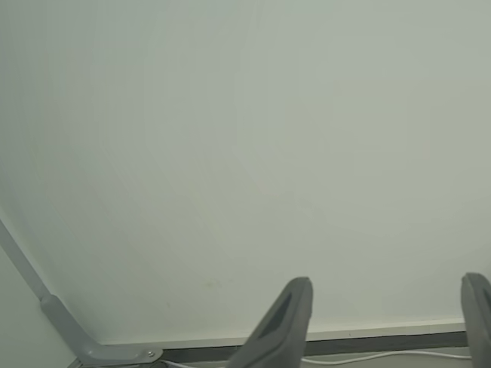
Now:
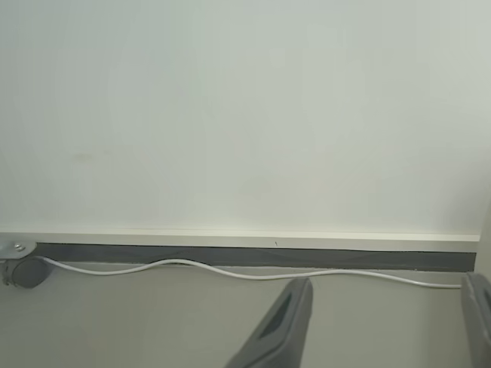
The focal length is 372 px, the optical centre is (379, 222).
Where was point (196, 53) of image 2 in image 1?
[302, 213]
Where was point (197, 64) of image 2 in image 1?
[302, 219]
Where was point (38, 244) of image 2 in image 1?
[163, 350]
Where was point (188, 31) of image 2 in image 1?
[298, 201]
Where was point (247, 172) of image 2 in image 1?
[328, 284]
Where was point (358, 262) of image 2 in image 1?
[410, 346]
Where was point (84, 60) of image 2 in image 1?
[228, 221]
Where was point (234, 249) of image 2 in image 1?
[312, 343]
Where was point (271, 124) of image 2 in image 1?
[346, 251]
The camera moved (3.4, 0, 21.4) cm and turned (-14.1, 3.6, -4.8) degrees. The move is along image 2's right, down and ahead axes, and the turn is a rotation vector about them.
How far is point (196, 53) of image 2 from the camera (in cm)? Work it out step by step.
Same point in image 1: (302, 213)
Lens distortion: small
With the camera's turn undone = (302, 213) rotated by (14.1, -3.6, 4.8) degrees = (279, 110)
Parallax in x = 279 - 196 = 83 px
Pixels from centre = 279 - 379 = -100 px
Depth = (focal length * move right - pixels from centre * move ahead) / parallax = (372 * 3.4 - (-100) * 21.4) / 83 = (1264.8 - (-2140)) / 83 = 3404.8 / 83 = 41.0 cm
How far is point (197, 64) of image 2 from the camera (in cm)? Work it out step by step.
Same point in image 1: (302, 219)
Lens distortion: small
With the camera's turn undone = (302, 219) rotated by (14.1, -3.6, 4.8) degrees = (278, 117)
Parallax in x = 278 - 197 = 81 px
Pixels from centre = 278 - 379 = -101 px
Depth = (focal length * move right - pixels from centre * move ahead) / parallax = (372 * 3.4 - (-101) * 21.4) / 81 = (1264.8 - (-2161.4)) / 81 = 3426.2 / 81 = 42.3 cm
